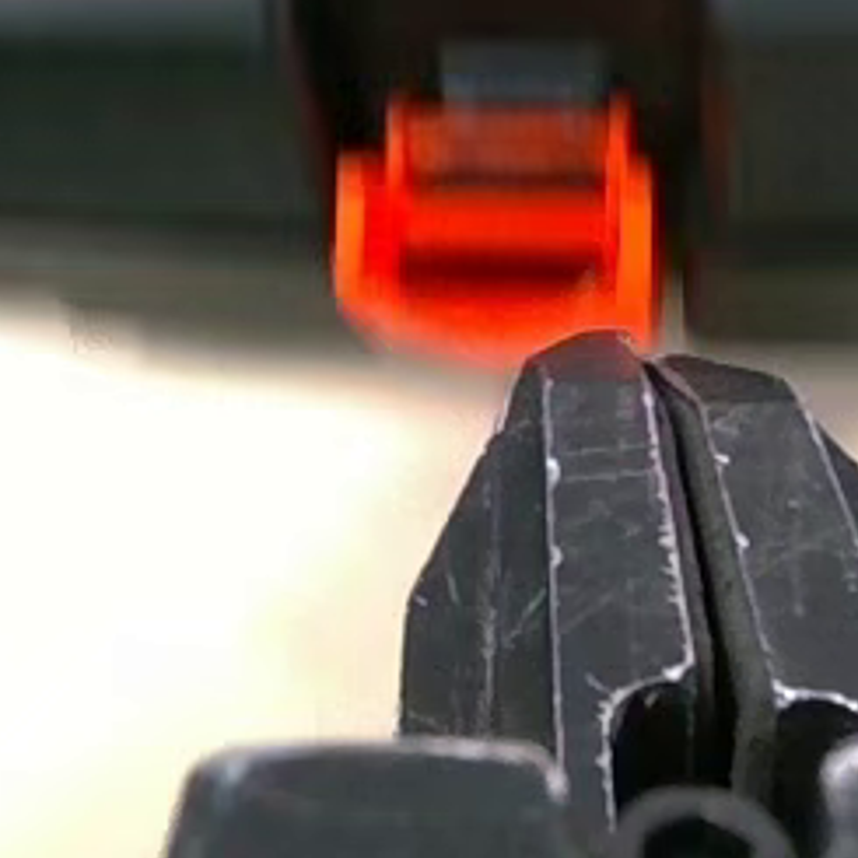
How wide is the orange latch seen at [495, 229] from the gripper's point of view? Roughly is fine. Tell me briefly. Probably around 29 mm.
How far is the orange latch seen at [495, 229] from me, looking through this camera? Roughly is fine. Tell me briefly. Approximately 128 mm.
